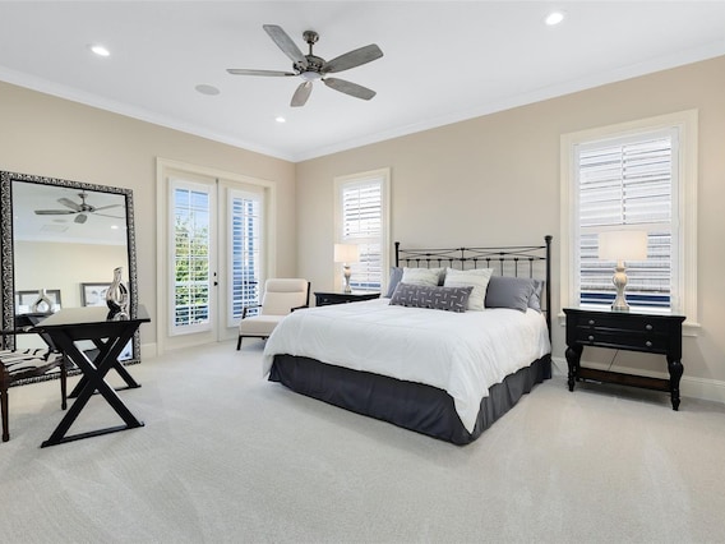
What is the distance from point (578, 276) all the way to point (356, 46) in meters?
2.99

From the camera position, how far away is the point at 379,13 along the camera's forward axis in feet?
9.39

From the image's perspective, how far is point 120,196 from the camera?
15.2ft

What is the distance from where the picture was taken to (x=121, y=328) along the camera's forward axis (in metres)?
2.80

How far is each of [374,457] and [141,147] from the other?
452cm

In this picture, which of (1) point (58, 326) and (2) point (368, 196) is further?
(2) point (368, 196)

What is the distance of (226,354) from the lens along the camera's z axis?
16.3 ft

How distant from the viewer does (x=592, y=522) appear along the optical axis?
168 centimetres

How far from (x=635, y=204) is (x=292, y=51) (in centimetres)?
322

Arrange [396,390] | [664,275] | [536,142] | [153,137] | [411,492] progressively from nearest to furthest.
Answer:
[411,492] < [396,390] < [664,275] < [536,142] < [153,137]

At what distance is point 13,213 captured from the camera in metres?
3.87

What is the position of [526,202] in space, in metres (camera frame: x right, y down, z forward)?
(1.77, -0.75, 4.14)

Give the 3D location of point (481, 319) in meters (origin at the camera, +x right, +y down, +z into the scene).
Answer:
(0.93, 0.37, 3.00)

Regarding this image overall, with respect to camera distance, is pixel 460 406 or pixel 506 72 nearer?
pixel 460 406

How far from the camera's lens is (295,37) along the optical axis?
126 inches

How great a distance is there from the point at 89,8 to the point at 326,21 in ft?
5.53

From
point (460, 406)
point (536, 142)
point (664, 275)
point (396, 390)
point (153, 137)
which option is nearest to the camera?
point (460, 406)

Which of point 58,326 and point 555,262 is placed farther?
point 555,262

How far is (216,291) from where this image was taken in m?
5.73

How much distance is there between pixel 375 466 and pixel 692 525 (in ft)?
4.81

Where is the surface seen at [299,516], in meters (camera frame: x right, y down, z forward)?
(-0.28, 1.11, 1.78)

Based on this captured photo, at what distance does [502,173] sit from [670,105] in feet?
5.07

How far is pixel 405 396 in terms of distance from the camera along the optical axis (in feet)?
8.84
